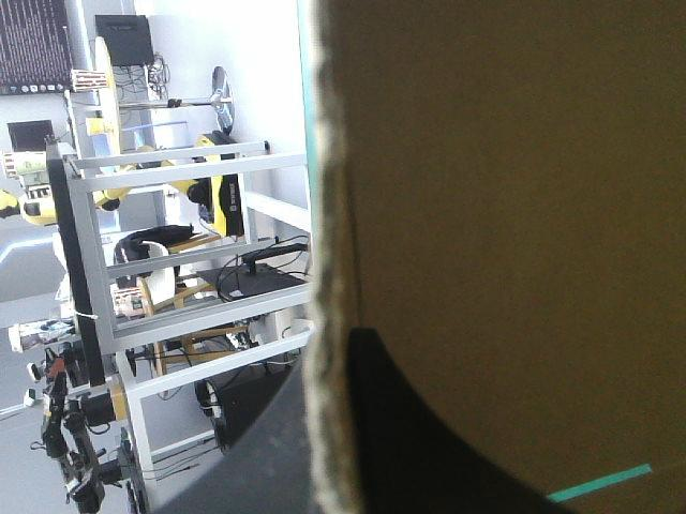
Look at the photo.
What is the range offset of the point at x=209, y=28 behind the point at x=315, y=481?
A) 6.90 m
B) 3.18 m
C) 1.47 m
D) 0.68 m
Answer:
B) 3.18 m
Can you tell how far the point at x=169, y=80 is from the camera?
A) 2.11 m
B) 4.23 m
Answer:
B) 4.23 m
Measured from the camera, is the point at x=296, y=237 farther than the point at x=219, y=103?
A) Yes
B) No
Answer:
B) No
